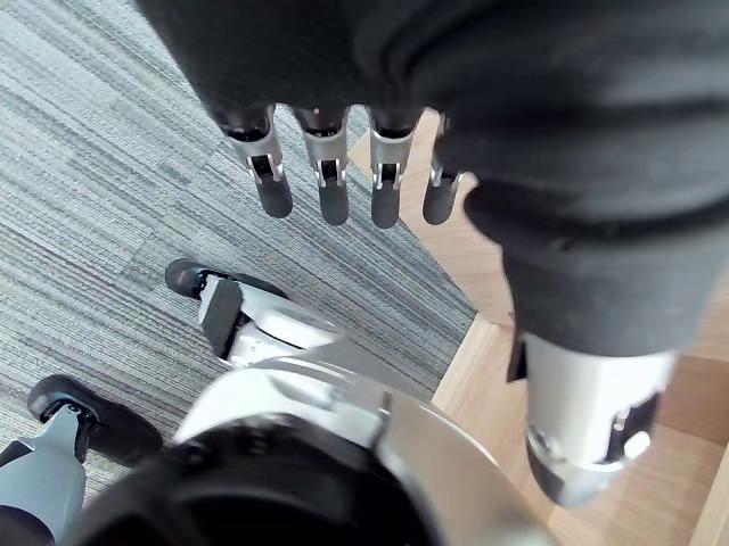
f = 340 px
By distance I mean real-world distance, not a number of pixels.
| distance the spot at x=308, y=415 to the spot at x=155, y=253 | 497 mm |
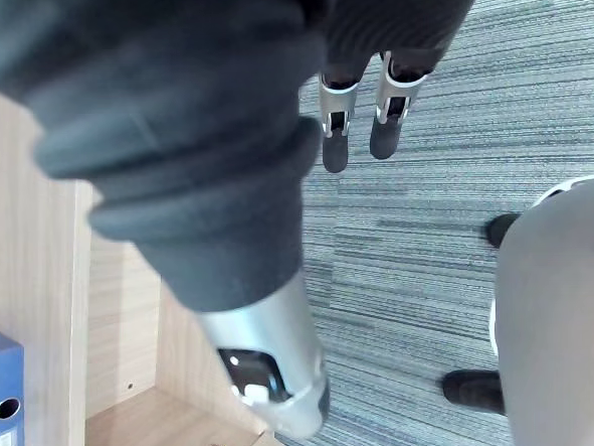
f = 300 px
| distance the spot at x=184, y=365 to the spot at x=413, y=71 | 810 mm |
